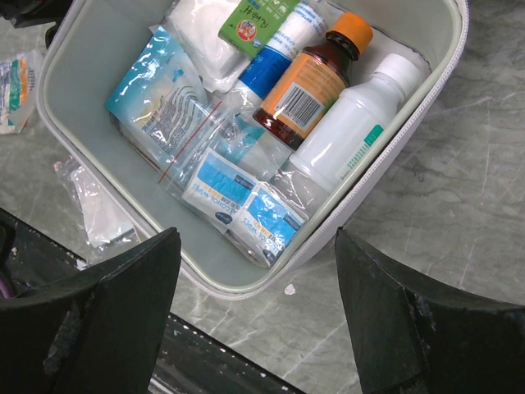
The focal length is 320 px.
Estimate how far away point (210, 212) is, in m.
0.266
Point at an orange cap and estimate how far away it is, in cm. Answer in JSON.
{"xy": [350, 25], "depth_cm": 22.1}
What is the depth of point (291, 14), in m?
0.244
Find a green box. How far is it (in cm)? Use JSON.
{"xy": [256, 20], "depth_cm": 24.9}
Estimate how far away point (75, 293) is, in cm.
7.4
